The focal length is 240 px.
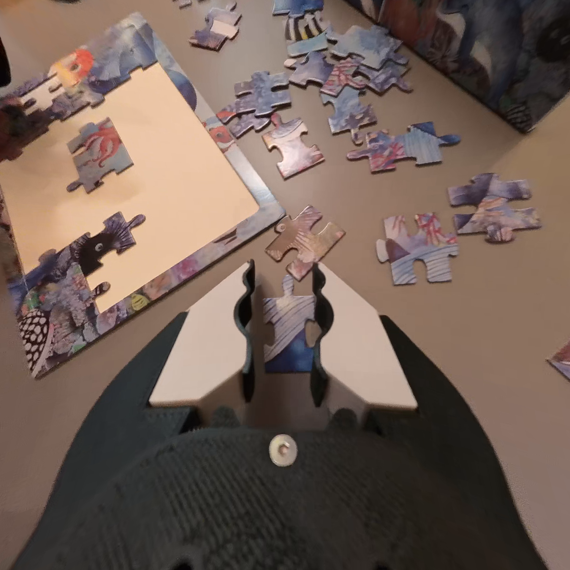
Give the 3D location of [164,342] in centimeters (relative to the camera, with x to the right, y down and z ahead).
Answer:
(-4.0, 1.9, 8.0)

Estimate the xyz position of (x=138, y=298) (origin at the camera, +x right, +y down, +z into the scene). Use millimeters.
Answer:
(-106, 10, 174)

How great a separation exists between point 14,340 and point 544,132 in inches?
15.93

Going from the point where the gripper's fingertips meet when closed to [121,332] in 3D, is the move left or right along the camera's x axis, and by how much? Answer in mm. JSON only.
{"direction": "left", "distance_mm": 117}

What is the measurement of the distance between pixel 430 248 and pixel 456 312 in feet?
0.137

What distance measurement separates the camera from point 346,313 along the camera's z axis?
93 mm

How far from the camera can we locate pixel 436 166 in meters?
0.167

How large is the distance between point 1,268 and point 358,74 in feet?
1.103

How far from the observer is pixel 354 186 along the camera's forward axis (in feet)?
0.565

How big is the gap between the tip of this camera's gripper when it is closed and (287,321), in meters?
0.038

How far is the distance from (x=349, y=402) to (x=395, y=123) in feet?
0.661

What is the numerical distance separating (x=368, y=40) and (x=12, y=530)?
1.406 ft

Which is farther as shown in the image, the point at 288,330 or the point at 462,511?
the point at 288,330

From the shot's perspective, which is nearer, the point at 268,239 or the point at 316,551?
the point at 316,551

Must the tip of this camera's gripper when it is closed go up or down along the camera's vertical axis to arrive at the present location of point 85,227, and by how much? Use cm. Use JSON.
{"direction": "up", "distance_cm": 3.3}

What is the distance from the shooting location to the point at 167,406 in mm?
62

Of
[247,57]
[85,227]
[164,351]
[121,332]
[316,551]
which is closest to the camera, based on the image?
[316,551]

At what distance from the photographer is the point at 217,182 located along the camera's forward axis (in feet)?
0.620

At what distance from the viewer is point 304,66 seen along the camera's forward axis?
0.203 metres

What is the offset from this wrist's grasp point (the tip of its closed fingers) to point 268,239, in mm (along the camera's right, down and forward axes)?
(-12, -19, 19)

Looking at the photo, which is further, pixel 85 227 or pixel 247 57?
pixel 247 57

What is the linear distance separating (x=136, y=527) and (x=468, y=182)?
0.219m

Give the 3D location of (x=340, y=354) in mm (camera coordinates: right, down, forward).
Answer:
(18, 22, 76)

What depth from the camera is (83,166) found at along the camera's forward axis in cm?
21.3

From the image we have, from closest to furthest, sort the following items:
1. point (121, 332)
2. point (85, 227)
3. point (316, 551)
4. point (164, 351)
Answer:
point (316, 551) → point (164, 351) → point (121, 332) → point (85, 227)

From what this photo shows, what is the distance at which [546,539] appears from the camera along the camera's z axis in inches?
4.39

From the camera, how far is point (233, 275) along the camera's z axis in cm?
11.7
